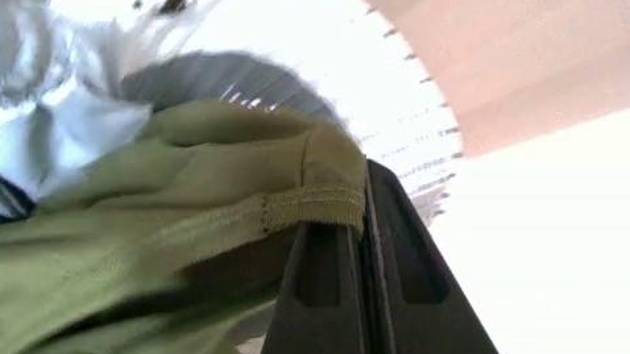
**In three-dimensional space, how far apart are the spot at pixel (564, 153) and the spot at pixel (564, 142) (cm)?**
That's roughly 1.8 cm.

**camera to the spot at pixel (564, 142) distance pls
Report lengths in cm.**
67.0 cm from the camera.

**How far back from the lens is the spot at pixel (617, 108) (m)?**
About 0.625 m.

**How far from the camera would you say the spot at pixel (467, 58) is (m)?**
0.739 m or so.

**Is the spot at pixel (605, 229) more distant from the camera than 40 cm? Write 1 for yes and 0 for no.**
1

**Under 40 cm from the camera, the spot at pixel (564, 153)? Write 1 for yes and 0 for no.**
0

